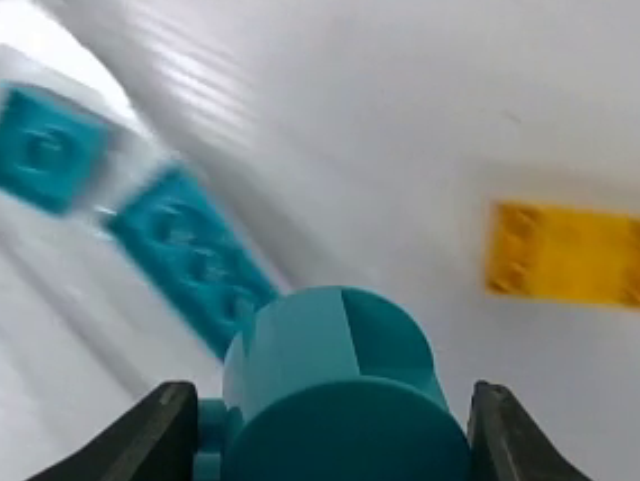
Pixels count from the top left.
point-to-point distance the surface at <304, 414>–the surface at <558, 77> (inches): 8.2
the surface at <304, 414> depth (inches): 4.9
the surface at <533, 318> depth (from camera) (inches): 12.3
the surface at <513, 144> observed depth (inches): 11.9
